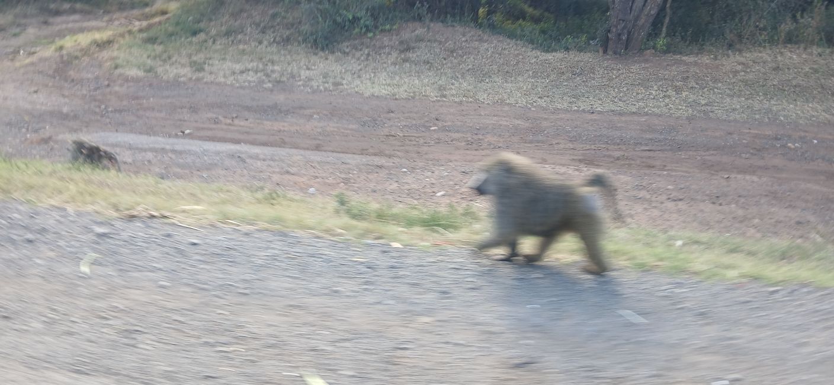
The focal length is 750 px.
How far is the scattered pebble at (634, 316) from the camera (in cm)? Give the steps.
Endpoints: (618, 310), (645, 323)
Real span ≈ 18.9 cm
Span in pixels = sqrt((645 - 618)^2 + (323 - 310)^2) = 30 px
Depth = focal length * real span / span in pixels = 750 * 18.9 / 30 = 472.5 cm
